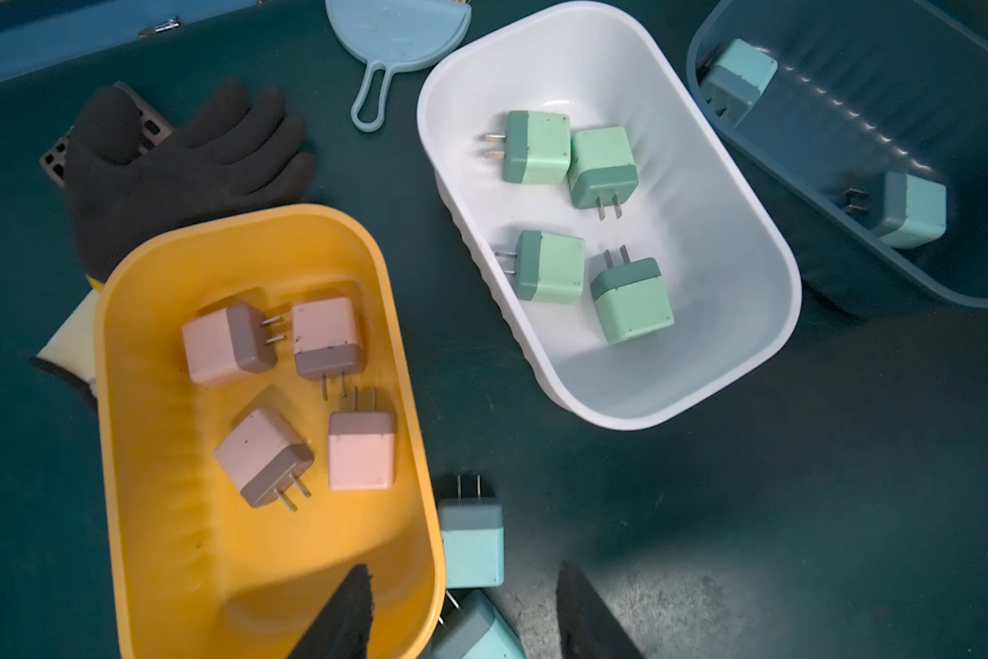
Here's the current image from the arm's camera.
The gap between the jaw tips and the yellow box @ [226, 572] is about 22.7cm.
The gap between the jaw tips and the black work glove @ [230, 166] is about 29.0cm.
The gap between the jaw tips and the light blue plug @ [735, 82] is about 35.0cm.
